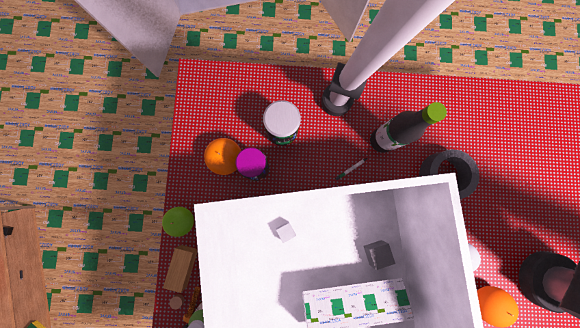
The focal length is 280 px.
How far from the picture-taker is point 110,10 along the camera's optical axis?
3.465 ft

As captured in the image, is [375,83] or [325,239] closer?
[325,239]

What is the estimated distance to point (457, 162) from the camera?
0.63 metres

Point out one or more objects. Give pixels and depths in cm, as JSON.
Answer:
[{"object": "block", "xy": [379, 255], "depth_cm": 58.0}, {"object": "jar", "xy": [252, 164], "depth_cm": 51.5}, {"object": "bolt", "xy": [191, 305], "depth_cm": 58.9}]

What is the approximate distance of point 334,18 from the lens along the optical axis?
1565mm

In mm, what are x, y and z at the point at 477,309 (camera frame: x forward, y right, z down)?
(406, 275, 214)

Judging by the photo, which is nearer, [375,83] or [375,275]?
[375,275]

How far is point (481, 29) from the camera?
5.260ft

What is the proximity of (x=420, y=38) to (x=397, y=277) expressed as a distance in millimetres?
1464

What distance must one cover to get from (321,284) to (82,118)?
1.55 m

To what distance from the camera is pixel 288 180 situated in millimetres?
638

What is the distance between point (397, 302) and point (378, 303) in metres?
0.04

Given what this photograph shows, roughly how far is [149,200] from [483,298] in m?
1.43

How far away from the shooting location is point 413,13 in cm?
20.7

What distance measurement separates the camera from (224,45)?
1.55 m

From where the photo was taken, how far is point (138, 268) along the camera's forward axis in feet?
4.62

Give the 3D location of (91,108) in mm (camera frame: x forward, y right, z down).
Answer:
(1487, -1068, -296)

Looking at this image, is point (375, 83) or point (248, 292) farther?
point (375, 83)
